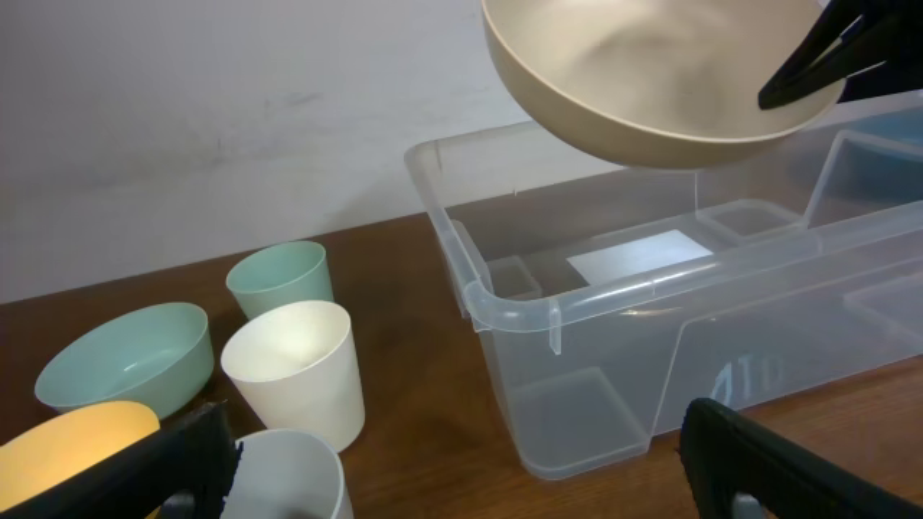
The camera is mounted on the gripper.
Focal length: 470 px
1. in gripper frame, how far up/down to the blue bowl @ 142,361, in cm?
19.2 cm down.
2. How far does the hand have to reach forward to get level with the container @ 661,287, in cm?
9.9 cm.
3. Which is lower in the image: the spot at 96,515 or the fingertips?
The spot at 96,515.
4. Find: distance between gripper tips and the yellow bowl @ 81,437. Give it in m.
0.334 m.
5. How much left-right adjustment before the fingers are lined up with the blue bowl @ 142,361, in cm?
28.8 cm to the left.
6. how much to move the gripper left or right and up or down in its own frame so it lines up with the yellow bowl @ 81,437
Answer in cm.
24.9 cm to the left, 16.5 cm down.
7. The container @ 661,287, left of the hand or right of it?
Right.
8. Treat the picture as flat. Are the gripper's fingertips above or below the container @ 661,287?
Below.
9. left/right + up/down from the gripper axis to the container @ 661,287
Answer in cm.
8.3 cm to the right, 2.3 cm down.
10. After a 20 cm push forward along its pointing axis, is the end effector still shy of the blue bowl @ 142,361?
Yes.
